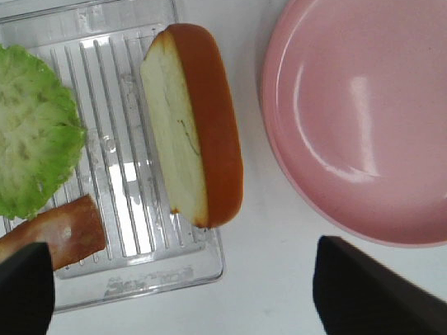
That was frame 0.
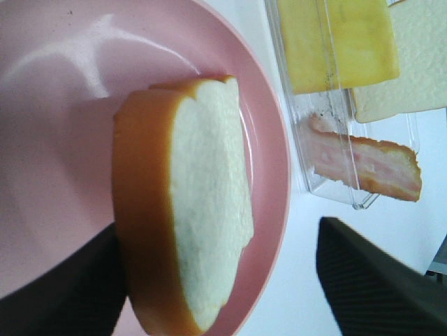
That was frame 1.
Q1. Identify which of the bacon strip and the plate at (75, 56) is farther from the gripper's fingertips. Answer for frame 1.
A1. bacon strip

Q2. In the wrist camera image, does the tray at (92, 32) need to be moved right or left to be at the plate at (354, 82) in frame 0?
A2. right

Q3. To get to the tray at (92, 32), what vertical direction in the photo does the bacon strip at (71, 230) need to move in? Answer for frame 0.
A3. up

